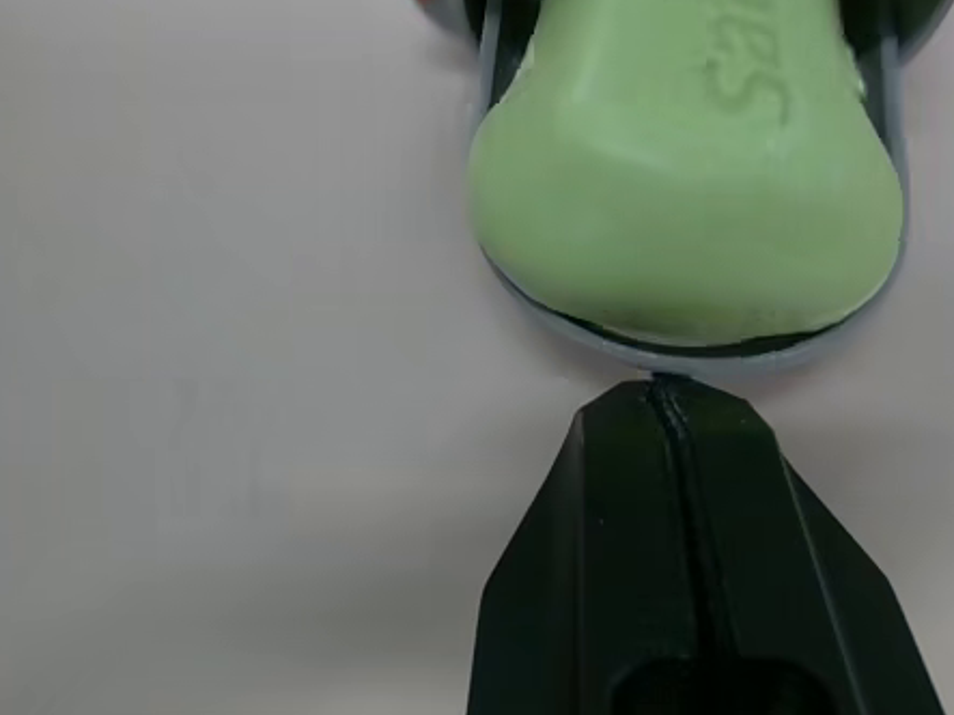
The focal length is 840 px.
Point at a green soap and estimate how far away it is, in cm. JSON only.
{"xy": [685, 181], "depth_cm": 8.1}
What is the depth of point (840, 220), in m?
0.09
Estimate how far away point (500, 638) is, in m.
0.06
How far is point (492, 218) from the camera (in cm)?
8.9
